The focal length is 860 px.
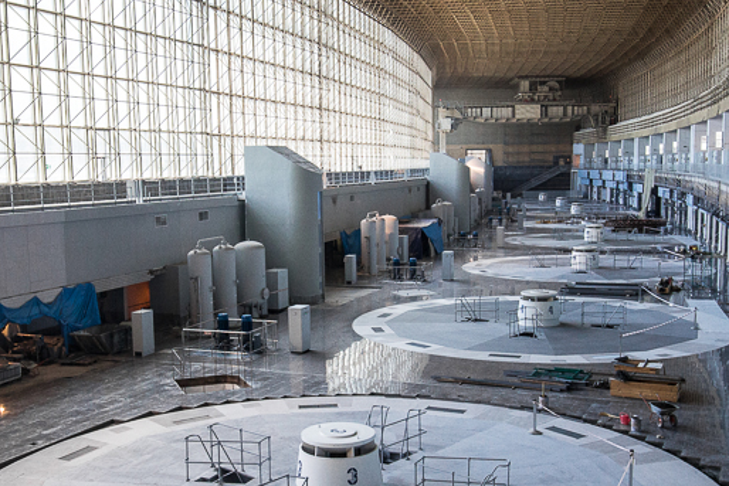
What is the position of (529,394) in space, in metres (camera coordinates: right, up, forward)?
(3.83, -3.57, 20.28)

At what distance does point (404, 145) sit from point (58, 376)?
2393 inches

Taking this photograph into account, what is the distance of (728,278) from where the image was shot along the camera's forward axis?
37.2 m

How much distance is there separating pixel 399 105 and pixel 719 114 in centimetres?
2971

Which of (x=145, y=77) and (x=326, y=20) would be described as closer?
(x=145, y=77)

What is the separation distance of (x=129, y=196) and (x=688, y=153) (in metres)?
50.9

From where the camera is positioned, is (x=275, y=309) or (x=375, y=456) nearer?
(x=375, y=456)

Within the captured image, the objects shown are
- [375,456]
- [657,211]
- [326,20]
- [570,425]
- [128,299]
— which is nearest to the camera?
[375,456]

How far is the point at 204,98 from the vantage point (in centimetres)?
4034

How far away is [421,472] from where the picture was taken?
1458 cm

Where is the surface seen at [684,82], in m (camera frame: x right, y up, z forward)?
(27.55, 13.77, 77.55)

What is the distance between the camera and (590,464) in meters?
15.3

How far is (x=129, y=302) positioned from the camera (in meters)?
30.2

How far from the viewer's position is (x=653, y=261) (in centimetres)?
4577

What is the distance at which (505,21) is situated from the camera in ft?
267

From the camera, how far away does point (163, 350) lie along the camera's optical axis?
84.5ft

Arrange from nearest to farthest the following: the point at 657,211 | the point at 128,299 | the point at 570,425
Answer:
the point at 570,425 < the point at 128,299 < the point at 657,211

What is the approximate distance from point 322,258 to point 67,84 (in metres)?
11.7

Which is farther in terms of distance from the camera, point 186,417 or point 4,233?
point 4,233

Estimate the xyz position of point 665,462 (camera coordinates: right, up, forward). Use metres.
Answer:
(5.28, -3.89, 15.37)

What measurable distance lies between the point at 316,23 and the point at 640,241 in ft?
82.9

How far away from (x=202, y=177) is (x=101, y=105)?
16.5ft

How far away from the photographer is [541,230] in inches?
2649
